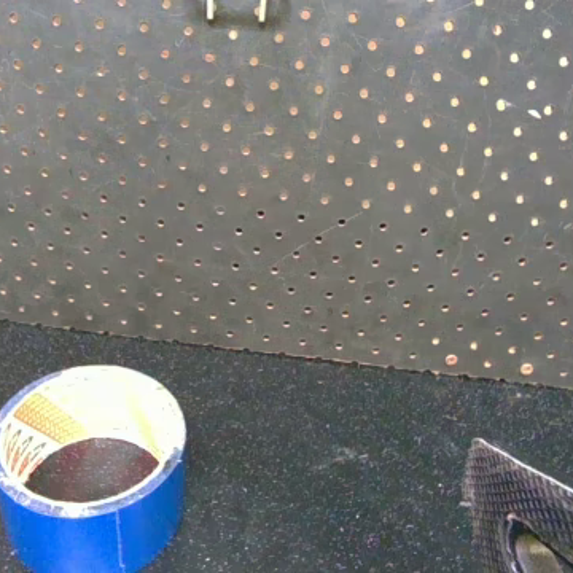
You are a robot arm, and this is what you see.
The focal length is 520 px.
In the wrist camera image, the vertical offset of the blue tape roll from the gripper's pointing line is 11.7 centimetres down.
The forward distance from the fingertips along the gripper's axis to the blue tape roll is 6.7 centimetres.
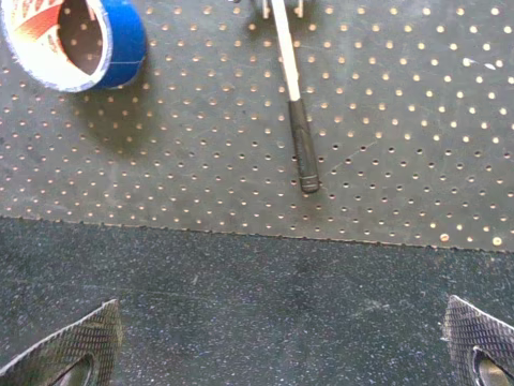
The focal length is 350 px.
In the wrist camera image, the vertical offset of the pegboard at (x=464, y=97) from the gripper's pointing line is 0.7 centimetres up.
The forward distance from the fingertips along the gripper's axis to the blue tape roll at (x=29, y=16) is 24.5 centimetres.
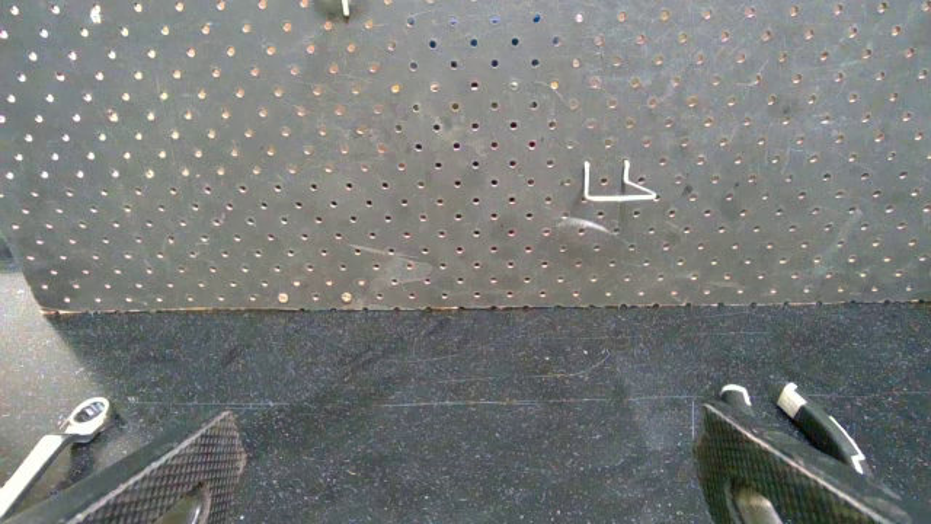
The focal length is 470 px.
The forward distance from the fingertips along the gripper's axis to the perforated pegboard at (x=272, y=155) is 24.7 centimetres.
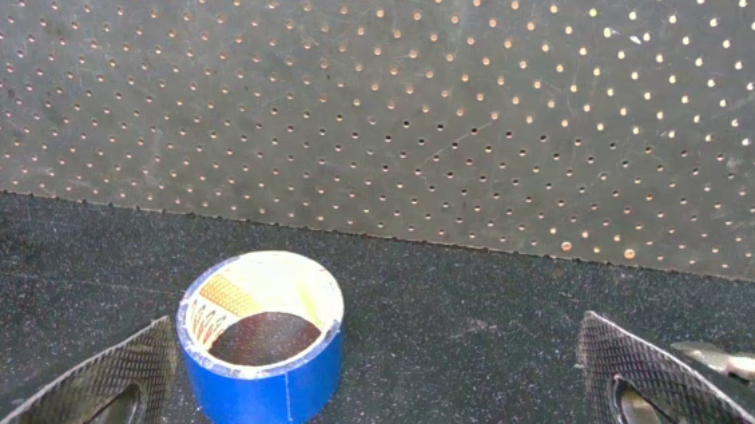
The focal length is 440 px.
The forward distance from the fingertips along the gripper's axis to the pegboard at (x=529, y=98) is 23.7 centimetres.
